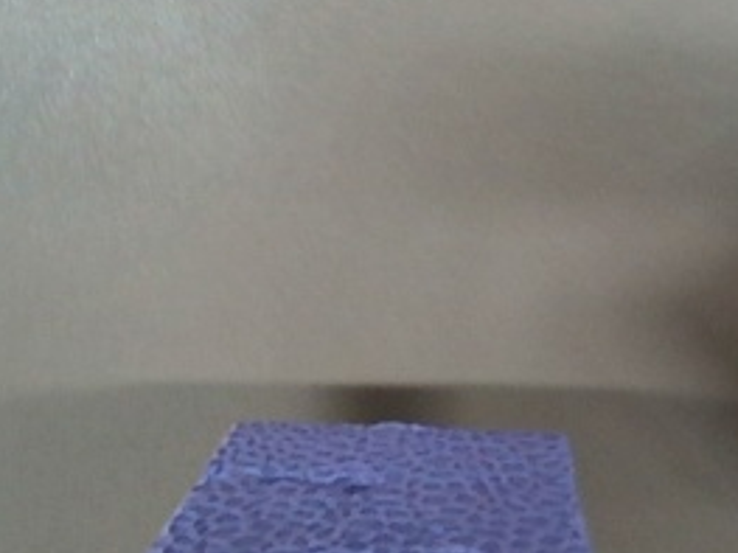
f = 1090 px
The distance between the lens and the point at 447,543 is 14.8 centimetres.
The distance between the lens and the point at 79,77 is 21.3 centimetres.
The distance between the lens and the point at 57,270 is 22.0 centimetres.
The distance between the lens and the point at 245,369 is 22.1 centimetres.
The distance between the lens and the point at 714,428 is 21.7 centimetres.
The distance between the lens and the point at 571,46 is 20.5 centimetres.
